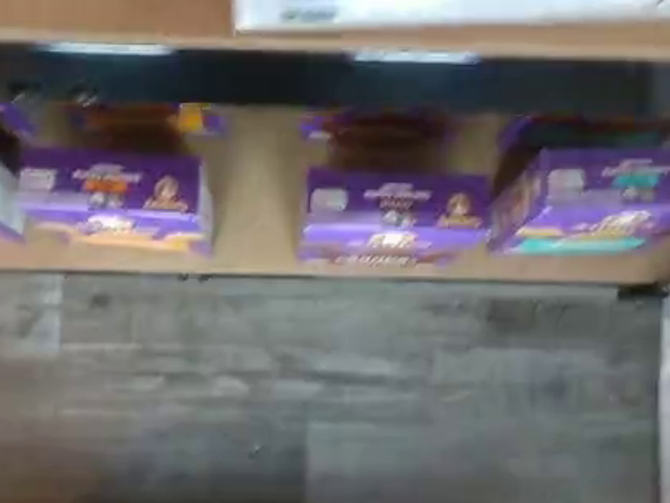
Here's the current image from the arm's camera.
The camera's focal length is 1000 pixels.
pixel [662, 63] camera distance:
31.6 centimeters
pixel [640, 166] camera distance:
76.7 centimeters
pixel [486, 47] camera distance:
30.0 centimeters
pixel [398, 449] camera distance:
100.1 centimeters
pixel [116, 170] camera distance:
74.6 centimeters
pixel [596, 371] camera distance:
102.1 centimeters
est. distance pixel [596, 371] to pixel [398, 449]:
21.2 centimeters
